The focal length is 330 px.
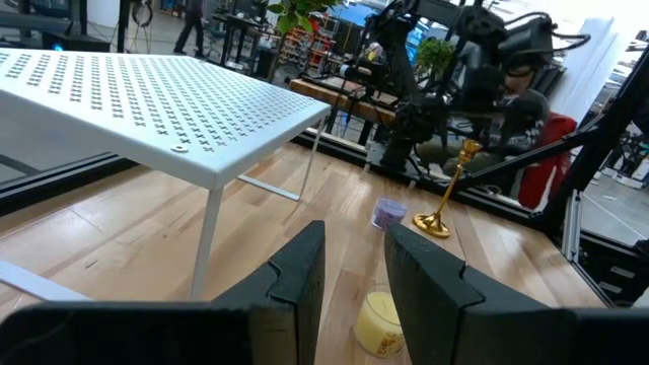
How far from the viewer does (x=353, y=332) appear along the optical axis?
32.0 cm

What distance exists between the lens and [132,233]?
357 mm

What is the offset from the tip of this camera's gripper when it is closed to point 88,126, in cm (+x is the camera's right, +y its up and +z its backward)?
(-15.3, 5.4, -8.5)

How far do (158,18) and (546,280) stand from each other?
14.637 ft

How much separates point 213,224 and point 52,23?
3.880 metres

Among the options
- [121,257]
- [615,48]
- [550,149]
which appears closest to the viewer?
[121,257]

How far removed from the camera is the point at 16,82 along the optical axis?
221 millimetres

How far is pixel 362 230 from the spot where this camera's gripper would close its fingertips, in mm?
404

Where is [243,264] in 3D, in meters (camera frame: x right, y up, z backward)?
(-0.092, -0.087, -0.362)

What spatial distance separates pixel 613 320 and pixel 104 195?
482 millimetres

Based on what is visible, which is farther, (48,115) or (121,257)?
(121,257)

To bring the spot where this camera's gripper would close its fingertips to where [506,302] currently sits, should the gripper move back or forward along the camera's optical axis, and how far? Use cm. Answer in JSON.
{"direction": "back", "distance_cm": 5.2}

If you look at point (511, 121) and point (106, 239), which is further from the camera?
point (511, 121)

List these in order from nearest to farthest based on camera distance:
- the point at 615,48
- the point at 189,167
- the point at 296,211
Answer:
1. the point at 189,167
2. the point at 296,211
3. the point at 615,48

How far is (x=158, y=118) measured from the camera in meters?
0.237

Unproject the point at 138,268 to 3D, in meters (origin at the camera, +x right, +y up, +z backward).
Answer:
(-0.183, -0.081, -0.316)

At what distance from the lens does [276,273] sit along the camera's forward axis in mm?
71

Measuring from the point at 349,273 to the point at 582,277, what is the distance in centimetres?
52.2

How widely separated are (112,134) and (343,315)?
26.0 centimetres

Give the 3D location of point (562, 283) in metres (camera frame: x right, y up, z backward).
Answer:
(0.416, -0.174, -0.575)

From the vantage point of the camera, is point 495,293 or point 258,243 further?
point 258,243

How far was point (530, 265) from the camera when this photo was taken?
0.609 metres

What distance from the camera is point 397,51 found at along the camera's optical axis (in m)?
0.720

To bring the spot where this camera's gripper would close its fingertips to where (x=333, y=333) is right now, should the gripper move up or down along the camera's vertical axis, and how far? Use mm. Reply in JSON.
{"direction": "down", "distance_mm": 122}

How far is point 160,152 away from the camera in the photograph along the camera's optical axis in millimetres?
190

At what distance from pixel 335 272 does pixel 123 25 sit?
3.949 meters

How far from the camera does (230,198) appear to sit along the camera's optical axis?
48.3 centimetres
